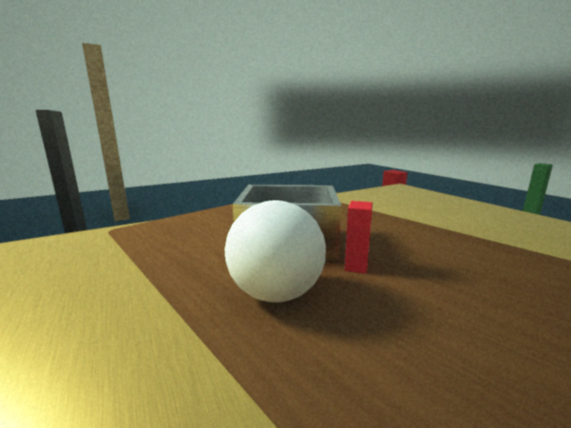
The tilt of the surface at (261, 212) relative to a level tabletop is 24°.
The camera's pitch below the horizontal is 18°.
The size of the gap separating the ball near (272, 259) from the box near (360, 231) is 32 mm.
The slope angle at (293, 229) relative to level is 48°.
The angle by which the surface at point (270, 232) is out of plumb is 41°.
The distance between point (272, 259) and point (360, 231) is 97 mm.
